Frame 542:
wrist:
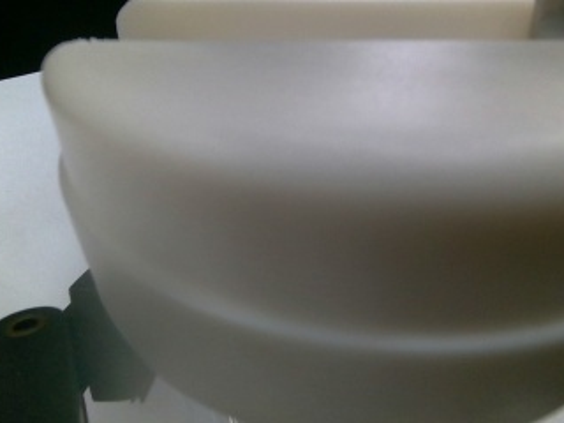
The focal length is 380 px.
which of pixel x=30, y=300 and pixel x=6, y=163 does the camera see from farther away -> pixel x=6, y=163
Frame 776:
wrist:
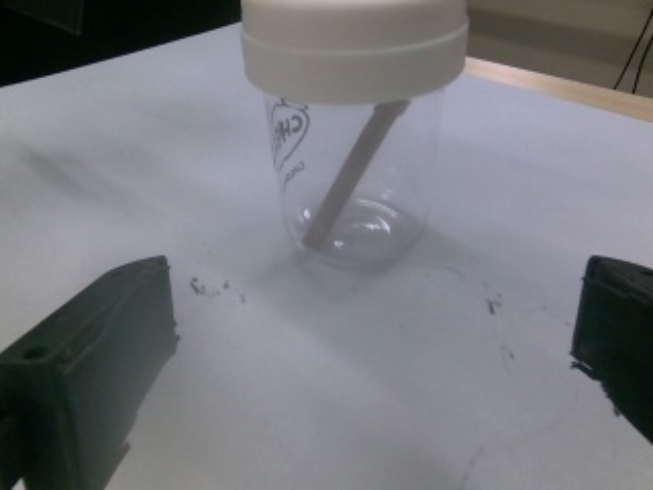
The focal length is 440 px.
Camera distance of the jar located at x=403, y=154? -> roughly 16.7 cm
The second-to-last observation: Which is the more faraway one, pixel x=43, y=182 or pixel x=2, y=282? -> pixel x=43, y=182
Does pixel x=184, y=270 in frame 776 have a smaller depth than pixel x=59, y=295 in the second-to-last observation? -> no
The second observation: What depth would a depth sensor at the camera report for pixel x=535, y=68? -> roughly 129.9 cm
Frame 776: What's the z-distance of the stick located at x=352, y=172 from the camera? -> roughly 16.6 cm
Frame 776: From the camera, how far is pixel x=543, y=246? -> roughly 21.1 cm
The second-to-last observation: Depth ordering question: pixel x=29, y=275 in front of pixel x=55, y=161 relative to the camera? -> yes
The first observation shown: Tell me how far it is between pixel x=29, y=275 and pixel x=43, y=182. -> roughly 7.6 cm
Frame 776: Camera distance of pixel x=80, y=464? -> roughly 6.0 cm
